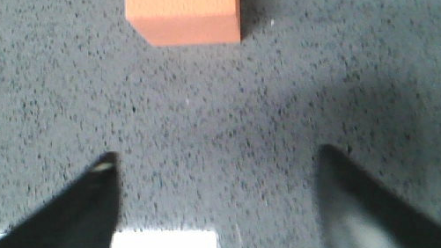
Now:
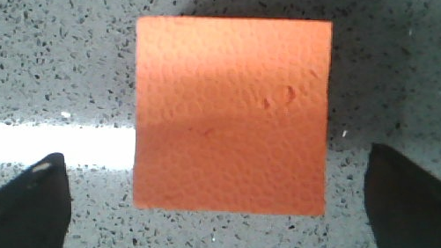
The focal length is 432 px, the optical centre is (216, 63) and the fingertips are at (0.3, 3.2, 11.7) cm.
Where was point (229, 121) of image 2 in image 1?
out of view
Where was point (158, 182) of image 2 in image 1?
[140, 1]
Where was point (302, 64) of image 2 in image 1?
out of view
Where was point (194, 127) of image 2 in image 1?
out of view
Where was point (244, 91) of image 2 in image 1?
out of view
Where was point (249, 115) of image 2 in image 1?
out of view
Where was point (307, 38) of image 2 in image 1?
out of view
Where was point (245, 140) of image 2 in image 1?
out of view
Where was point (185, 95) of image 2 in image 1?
out of view
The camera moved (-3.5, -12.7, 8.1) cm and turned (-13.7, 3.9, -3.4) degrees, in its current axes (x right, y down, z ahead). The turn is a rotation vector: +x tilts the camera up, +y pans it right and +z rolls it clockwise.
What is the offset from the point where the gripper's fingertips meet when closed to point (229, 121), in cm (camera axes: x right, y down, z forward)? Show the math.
In image 1: out of view, so can't triangulate
Depth: about 13.3 cm
Right of the camera = (x - centre x) * depth / focal length = (229 - 216) * 13.3 / 432 = 0.4 cm
Down from the camera = (y - centre y) * depth / focal length = (121 - 63) * 13.3 / 432 = 1.8 cm
Offset = (right, down, depth) - fingertips = (0.4, 1.8, 13.3) - (0.3, 3.2, 11.7) = (0.1, -1.4, 1.6) cm
Between the fingers? no
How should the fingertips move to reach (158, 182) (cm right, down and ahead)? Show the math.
In image 1: (140, 1)
Lens distortion: small
Without the rotation = (140, 1) rotated by (13.7, -3.9, 3.4) degrees = (110, -118)
Disparity in y = -118 - 182 = -300 px
Pixels from centre = -118 - 63 = -181 px
Depth = (focal length * move down - pixels from centre * move ahead) / disparity = (432 * (-12.7) - (-181) * 8.1) / (-300) = (-5486.4 - (-1466.1)) / (-300) = -4020.3 / (-300) = 13.4 cm
Right of the camera = (x - centre x) * depth / focal length = (158 - 216) * 13.4 / 432 = -1.8 cm
Down from the camera = (y - centre y) * depth / focal length = (182 - 63) * 13.4 / 432 = 3.7 cm
Offset = (right, down, depth) - fingertips = (-1.8, 3.7, 13.4) - (0.3, 3.2, 11.7) = (-2.1, 0.5, 1.7) cm
Between the fingers? maybe
